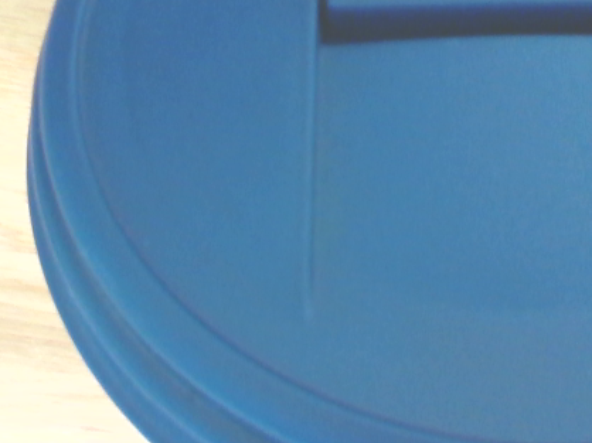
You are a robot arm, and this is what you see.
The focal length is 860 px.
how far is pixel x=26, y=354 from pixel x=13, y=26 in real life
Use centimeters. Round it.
About 15 cm.

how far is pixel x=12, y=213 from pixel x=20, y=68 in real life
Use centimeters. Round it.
About 6 cm.

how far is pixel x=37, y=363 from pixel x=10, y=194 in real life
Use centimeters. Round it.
About 9 cm.

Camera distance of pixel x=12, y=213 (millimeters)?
About 367 mm.

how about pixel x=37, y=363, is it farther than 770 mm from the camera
No.

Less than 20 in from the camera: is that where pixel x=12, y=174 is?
Yes.

